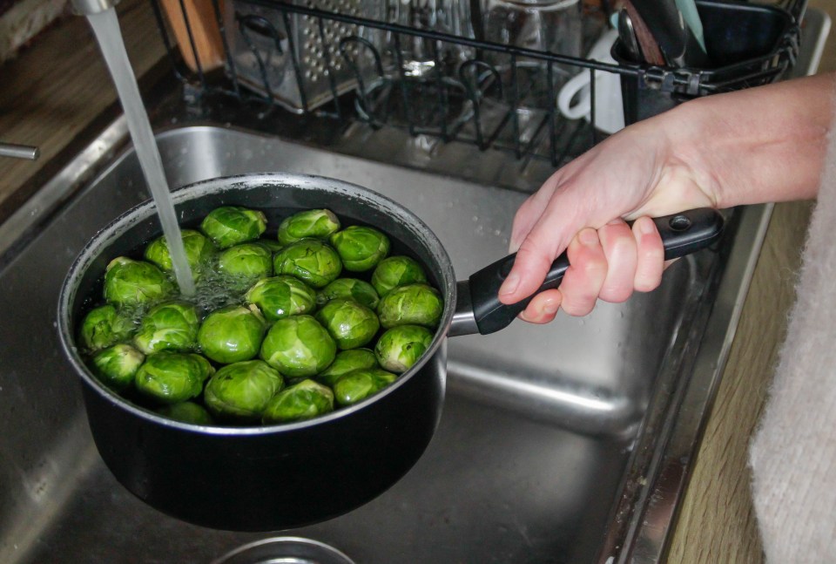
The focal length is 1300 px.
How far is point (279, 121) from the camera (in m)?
0.851
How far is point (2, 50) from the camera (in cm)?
85.5
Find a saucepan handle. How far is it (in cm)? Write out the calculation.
Pixel: (495, 273)
Opposite edges: (454, 320), (723, 220)
Size in pixels = sqrt((723 - 454)**2 + (320 - 220)**2) = 287 px
True size ~ 13.9 cm
Depth = focal length * true size / size in pixels = 1300 * 13.9 / 287 = 63.0 cm
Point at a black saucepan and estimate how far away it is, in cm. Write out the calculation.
Pixel: (314, 445)
Opposite edges: (100, 451), (717, 215)
Size in pixels = sqrt((717 - 100)**2 + (451 - 215)**2) = 661 px
True size ~ 29.5 cm
Depth = focal length * true size / size in pixels = 1300 * 29.5 / 661 = 58.0 cm
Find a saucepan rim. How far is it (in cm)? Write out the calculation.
Pixel: (239, 186)
Opposite edges: (57, 311), (451, 262)
Size in pixels = sqrt((451 - 57)**2 + (311 - 262)**2) = 397 px
True size ~ 19.0 cm
Depth = focal length * true size / size in pixels = 1300 * 19.0 / 397 = 62.2 cm
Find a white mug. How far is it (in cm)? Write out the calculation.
Pixel: (602, 91)
Opposite edges: (596, 128), (608, 30)
Size in pixels = sqrt((608 - 596)**2 + (128 - 30)**2) = 99 px
True size ~ 6.1 cm
Depth = focal length * true size / size in pixels = 1300 * 6.1 / 99 = 80.1 cm
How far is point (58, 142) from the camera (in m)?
0.797
